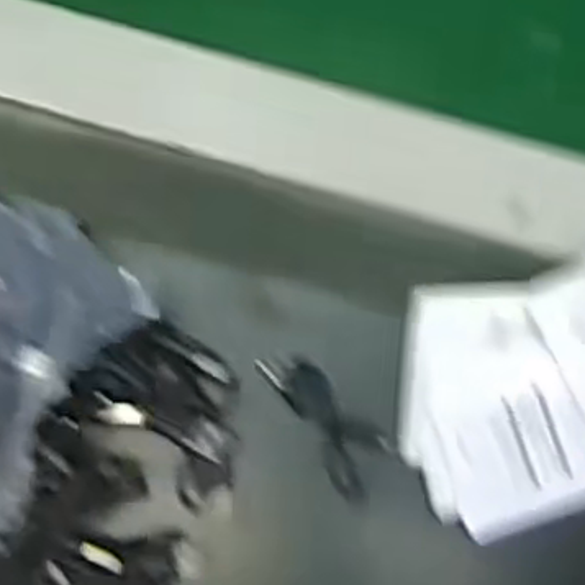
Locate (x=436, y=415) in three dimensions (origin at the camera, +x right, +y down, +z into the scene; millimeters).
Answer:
(53, 46, 397)

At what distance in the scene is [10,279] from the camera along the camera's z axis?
351 mm

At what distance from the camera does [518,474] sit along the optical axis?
39.2 cm

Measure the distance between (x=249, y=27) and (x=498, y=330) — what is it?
1.564 feet

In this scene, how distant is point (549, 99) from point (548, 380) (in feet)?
1.451

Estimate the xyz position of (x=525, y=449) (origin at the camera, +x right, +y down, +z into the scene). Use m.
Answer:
(0.086, 0.058, 0.393)

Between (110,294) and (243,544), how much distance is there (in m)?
0.309

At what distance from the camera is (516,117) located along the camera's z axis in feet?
2.645

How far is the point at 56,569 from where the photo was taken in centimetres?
36.3

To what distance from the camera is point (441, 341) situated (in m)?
0.402

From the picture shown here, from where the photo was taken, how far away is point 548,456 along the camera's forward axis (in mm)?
392

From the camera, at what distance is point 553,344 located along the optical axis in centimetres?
39.9

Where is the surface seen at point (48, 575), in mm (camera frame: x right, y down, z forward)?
(-82, 96, 361)

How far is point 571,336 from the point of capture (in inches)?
15.71

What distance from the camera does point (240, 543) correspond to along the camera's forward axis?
0.637 meters

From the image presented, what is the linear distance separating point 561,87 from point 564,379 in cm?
44.0
